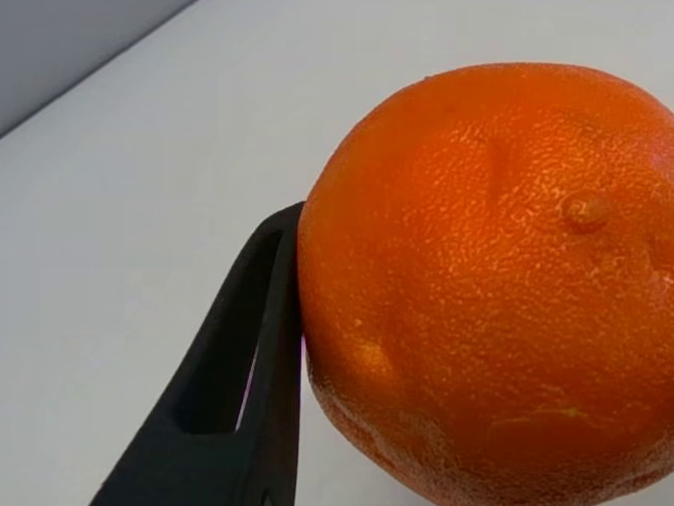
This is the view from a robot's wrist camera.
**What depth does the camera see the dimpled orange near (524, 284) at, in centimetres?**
7.7

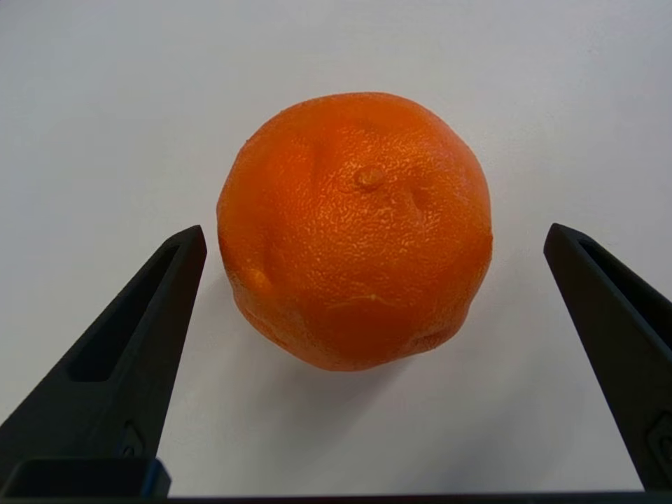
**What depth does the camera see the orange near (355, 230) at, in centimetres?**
9.5

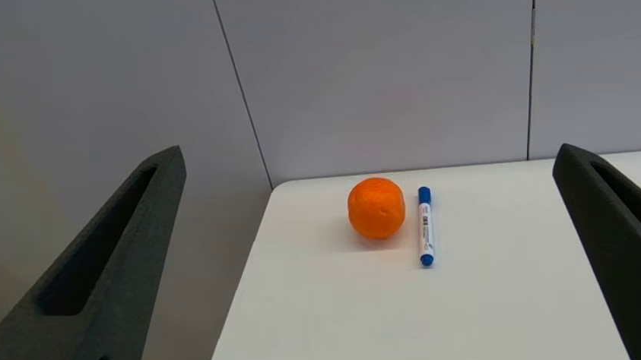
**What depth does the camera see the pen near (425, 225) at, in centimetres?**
62.2

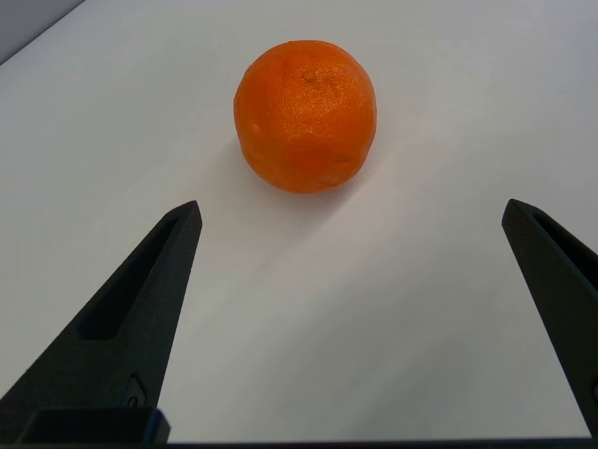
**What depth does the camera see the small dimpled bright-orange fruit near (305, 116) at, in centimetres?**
18.0

